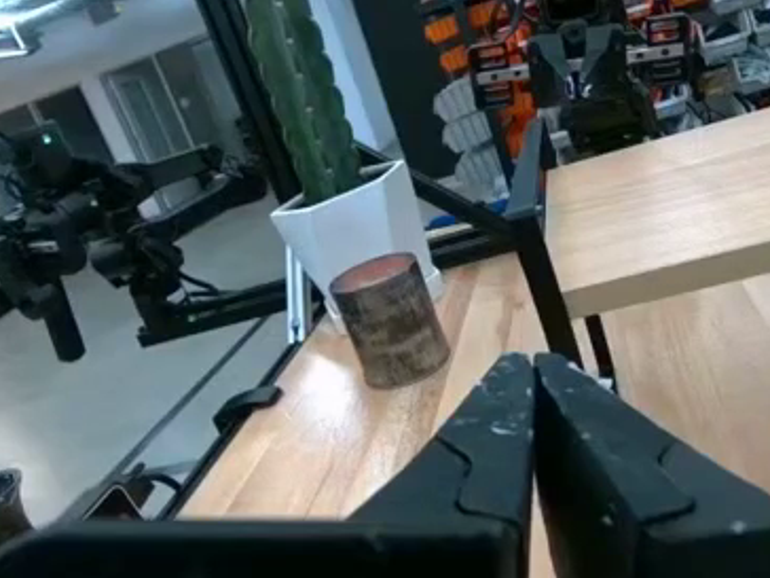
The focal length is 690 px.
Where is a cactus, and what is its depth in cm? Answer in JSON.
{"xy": [282, 28], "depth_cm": 62.7}
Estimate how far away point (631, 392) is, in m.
0.439
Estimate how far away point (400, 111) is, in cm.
479.6
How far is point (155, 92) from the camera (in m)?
4.968
